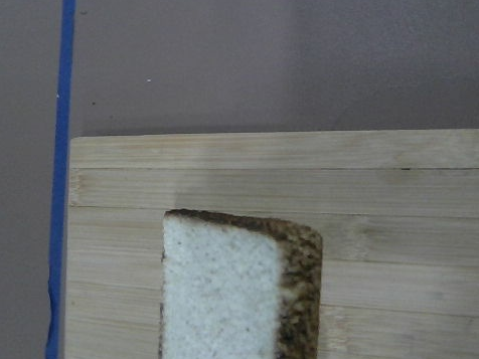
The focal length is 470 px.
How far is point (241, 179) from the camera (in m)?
0.25
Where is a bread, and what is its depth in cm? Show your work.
Pixel: (225, 307)
Edge pixels: (162, 302), (319, 306)
Size in the image = sqrt((319 - 162)**2 + (306 - 302)**2) = 157 px
Actual size ~ 5.6 cm
Distance from the camera = focal length * actual size / size in the image = 470 * 5.6 / 157 = 16.8 cm
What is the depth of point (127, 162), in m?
0.27
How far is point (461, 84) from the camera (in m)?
0.24
